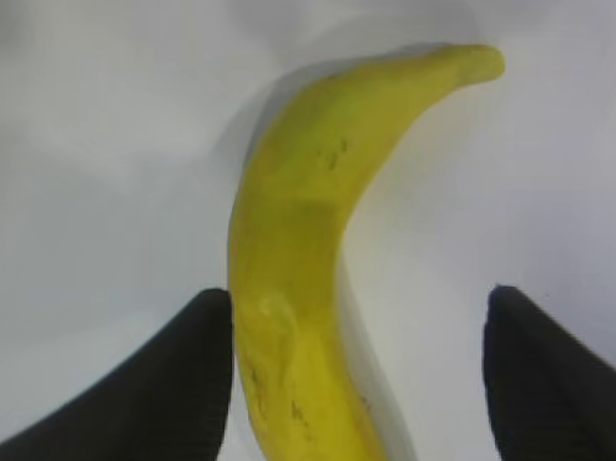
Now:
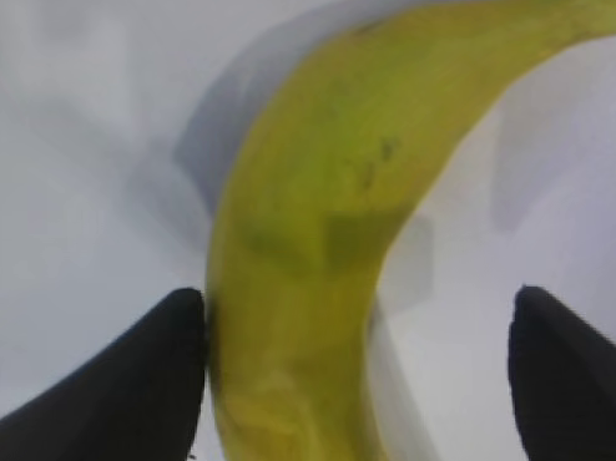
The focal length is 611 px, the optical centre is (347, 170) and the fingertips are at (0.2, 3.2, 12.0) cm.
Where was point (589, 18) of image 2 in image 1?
[469, 70]
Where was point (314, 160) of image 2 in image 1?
[300, 148]
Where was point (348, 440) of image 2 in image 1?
[321, 338]
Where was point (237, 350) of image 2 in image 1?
[247, 272]
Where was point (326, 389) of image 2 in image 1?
[307, 303]
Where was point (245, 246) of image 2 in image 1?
[255, 201]
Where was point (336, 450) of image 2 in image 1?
[312, 346]
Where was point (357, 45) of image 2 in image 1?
[327, 85]
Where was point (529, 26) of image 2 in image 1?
[432, 75]
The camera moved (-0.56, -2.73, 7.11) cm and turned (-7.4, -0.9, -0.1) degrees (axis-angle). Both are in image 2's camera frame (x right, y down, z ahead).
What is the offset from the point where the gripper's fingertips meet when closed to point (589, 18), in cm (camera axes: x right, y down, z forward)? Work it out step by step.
Same point in image 1: (469, 70)
Lens distortion: small
Without the rotation = (469, 70) rotated by (7.4, 0.9, 0.1) degrees = (483, -14)
Shift in x = 483 − 589 = -106 px
Pixels from centre = 483 − 347 = 136 px
Depth = (focal length × move right − pixels from centre × move ahead) / shift = (611 × (-0.56) − 136 × 7.11) / (-106) = (-342.16 − 966.96) / (-106) = -1309.12 / (-106) = 12.4 cm
Right of the camera = (x − centre x) × depth / focal length = (589 − 347) × 12.4 / 611 = 4.9 cm
Down from the camera = (y − centre y) × depth / focal length = (18 − 170) × 12.4 / 611 = -3.1 cm
From the fingertips = (right, down, depth) − fingertips = (4.9, -3.1, 12.4) − (0.2, 3.2, 12.0) = (4.7, -6.3, 0.4) cm
Between the fingers? no
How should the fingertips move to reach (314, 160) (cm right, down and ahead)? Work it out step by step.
Same point in image 1: (300, 148)
Lens distortion: small
Without the rotation = (300, 148) rotated by (7.4, 0.9, 0.1) degrees = (309, 68)
Shift in y = 68 − 160 = -92 px
Pixels from centre = 68 − 170 = -102 px
Depth = (focal length × move down − pixels from centre × move ahead) / shift = (611 × (-2.73) − (-102) × 7.11) / (-92) = (-1668.03 − (-725.22)) / (-92) = -942.81 / (-92) = 10.2 cm
Right of the camera = (x − centre x) × depth / focal length = (314 − 347) × 10.2 / 611 = -0.6 cm
Down from the camera = (y − centre y) × depth / focal length = (160 − 170) × 10.2 / 611 = -0.2 cm
From the fingertips = (right, down, depth) − fingertips = (-0.6, -0.2, 10.2) − (0.2, 3.2, 12.0) = (-0.8, -3.4, -1.8) cm
Between the fingers? no
